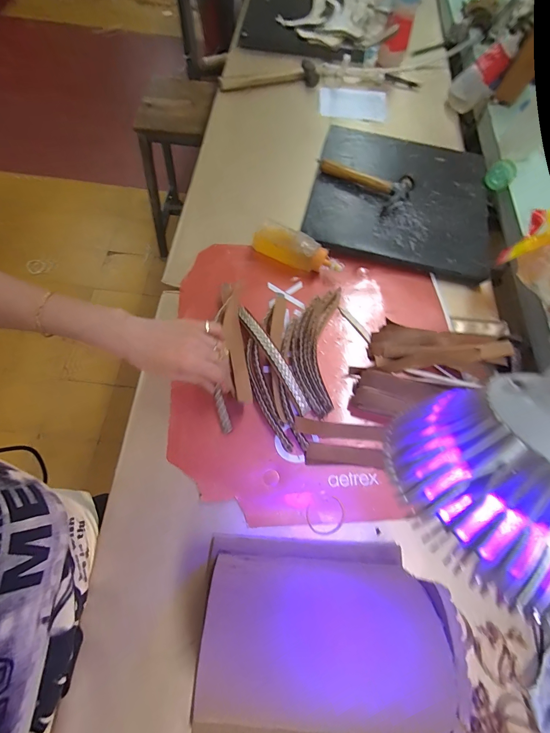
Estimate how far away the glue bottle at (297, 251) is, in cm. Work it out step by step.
Edges: (254, 233), (342, 268)
True span parallel to the image plane: about 14.7 cm
Span in the image = sqrt((342 - 254)^2 + (268 - 233)^2) = 95 px
Focal length: about 320 px
Depth = focal length * true span / span in the image = 320 * 14.7 / 95 = 49.5 cm
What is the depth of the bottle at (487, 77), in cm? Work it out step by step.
Edges: (447, 104), (520, 37)
True span parallel to the image plane: about 20.7 cm
Span in the image = sqrt((520 - 447)^2 + (104 - 37)^2) = 99 px
Depth = focal length * true span / span in the image = 320 * 20.7 / 99 = 66.9 cm
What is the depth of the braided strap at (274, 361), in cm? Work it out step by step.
Edges: (240, 306), (309, 413)
True span parallel to the image plane: about 17.0 cm
Span in the image = sqrt((309 - 240)^2 + (413 - 306)^2) = 127 px
Depth = focal length * true span / span in the image = 320 * 17.0 / 127 = 42.8 cm
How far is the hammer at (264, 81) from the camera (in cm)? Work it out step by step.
Edges: (219, 79), (319, 73)
True span parallel to the image plane: about 21.8 cm
Span in the image = sqrt((319 - 219)^2 + (79 - 73)^2) = 100 px
Depth = focal length * true span / span in the image = 320 * 21.8 / 100 = 69.8 cm
